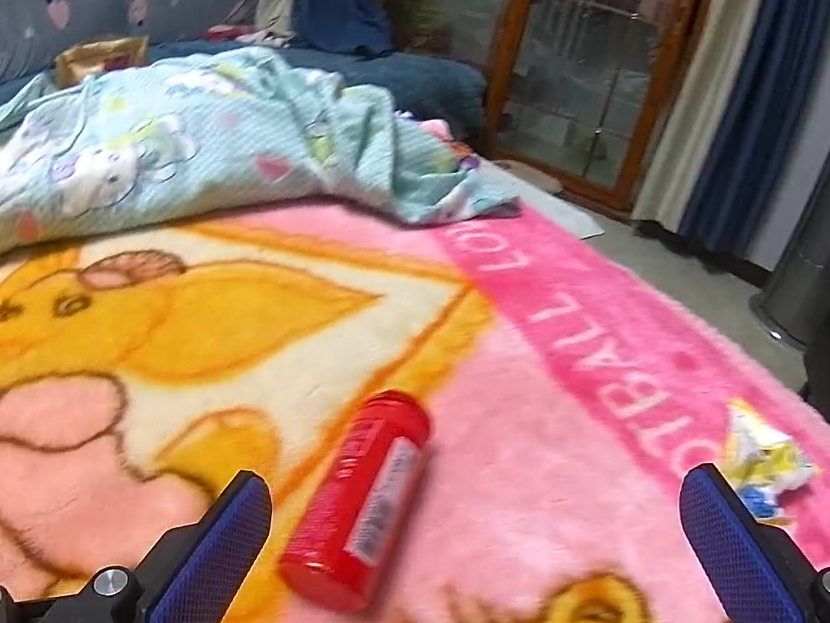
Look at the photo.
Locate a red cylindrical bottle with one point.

(358, 503)

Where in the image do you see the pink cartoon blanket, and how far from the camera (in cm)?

(551, 328), 34.3 cm

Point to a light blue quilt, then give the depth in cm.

(141, 146), 32.4 cm

